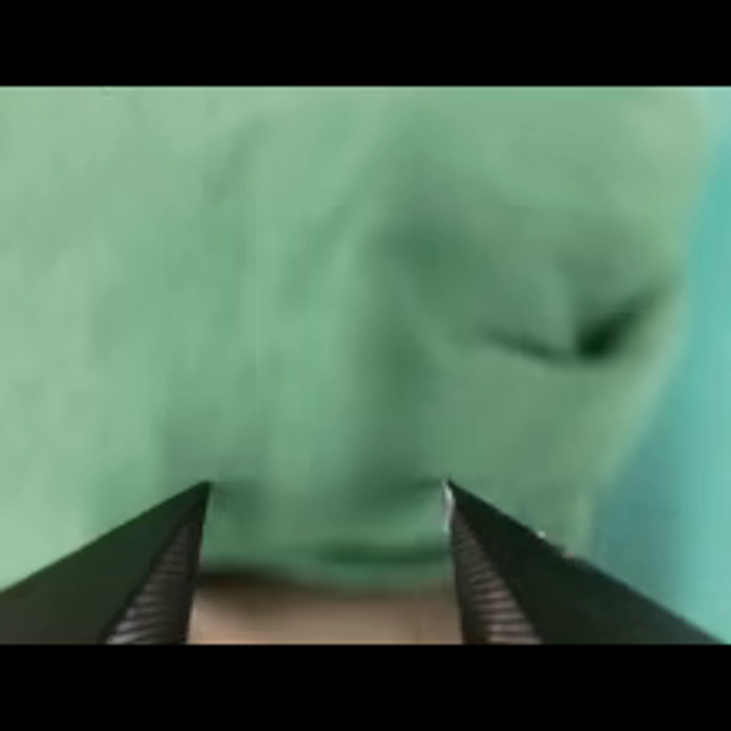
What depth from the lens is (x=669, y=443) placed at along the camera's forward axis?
0.752 ft

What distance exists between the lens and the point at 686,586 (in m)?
0.225

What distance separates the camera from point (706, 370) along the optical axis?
9.11 inches

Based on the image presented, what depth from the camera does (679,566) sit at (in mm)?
226

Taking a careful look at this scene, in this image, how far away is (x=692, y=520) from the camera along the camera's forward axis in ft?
0.746

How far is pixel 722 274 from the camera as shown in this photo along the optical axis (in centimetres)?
23.3

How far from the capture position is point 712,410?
0.230 m

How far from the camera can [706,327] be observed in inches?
9.15
